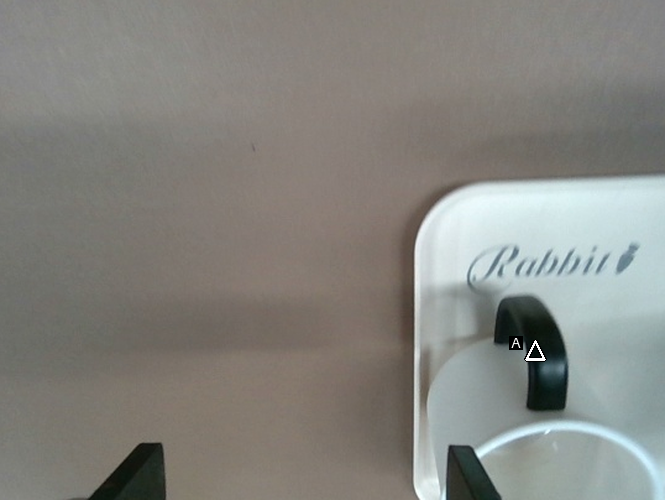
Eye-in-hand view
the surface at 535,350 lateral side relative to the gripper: Right.
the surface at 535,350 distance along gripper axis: 3.8 cm.
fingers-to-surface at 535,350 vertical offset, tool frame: 3.4 cm up.
